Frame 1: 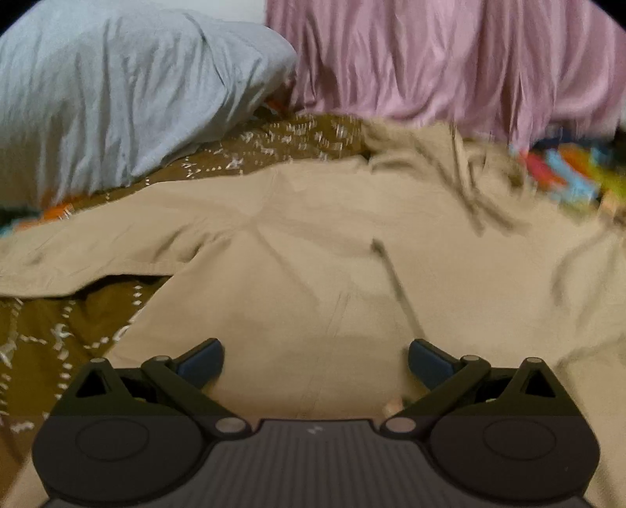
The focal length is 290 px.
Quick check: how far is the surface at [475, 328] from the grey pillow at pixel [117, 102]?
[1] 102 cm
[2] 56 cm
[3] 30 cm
2
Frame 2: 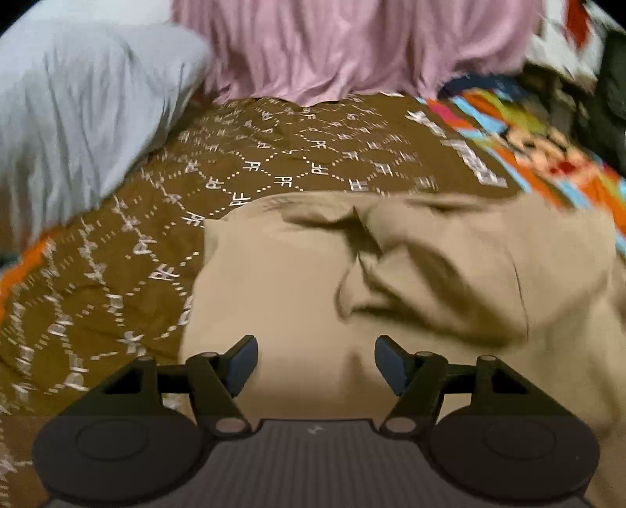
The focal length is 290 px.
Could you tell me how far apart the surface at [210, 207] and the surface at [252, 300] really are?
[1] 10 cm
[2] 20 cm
2
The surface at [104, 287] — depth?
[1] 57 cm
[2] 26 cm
2
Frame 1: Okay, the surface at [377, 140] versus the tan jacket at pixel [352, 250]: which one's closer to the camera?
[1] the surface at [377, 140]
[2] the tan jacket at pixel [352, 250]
2
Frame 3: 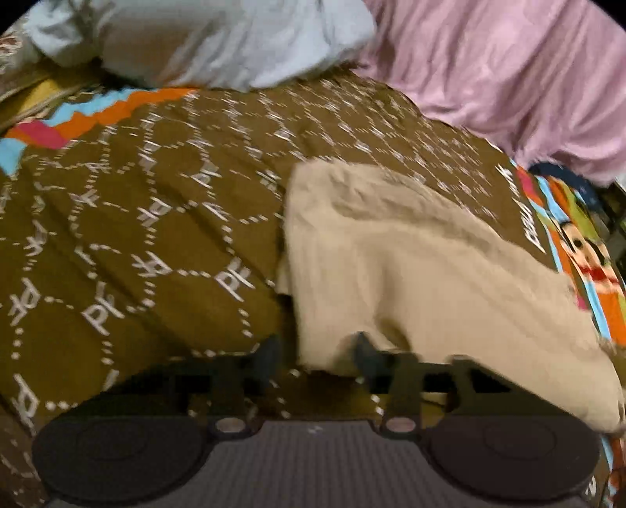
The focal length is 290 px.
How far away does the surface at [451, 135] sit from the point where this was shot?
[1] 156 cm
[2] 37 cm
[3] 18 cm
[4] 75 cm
4
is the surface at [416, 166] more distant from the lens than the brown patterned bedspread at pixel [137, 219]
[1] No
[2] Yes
2
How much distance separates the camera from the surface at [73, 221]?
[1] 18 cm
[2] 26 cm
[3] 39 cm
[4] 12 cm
1
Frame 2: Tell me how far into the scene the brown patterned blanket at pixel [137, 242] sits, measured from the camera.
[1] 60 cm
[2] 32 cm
2
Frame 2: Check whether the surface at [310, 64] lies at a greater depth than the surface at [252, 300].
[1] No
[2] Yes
2
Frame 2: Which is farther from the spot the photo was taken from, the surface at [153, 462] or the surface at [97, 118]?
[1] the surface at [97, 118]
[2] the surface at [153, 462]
1
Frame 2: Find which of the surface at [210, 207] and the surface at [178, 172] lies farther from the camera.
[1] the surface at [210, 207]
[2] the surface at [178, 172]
2
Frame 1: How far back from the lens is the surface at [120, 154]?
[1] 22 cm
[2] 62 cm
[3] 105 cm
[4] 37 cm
4
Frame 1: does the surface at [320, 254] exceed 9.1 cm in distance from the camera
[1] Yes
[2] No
1
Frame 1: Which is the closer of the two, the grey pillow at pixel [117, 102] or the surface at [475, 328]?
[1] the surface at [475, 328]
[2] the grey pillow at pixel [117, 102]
1
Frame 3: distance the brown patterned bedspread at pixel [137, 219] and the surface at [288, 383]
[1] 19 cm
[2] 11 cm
1
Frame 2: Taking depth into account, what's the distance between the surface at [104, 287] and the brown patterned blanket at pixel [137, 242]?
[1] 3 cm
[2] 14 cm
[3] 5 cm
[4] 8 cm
4
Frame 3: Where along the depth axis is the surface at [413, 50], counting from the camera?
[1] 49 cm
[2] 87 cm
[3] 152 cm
2
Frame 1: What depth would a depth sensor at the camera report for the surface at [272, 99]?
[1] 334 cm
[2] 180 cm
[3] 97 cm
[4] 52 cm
3
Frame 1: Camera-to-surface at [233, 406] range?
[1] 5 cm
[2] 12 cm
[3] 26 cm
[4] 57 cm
2
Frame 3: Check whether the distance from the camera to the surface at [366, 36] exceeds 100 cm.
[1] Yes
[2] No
2
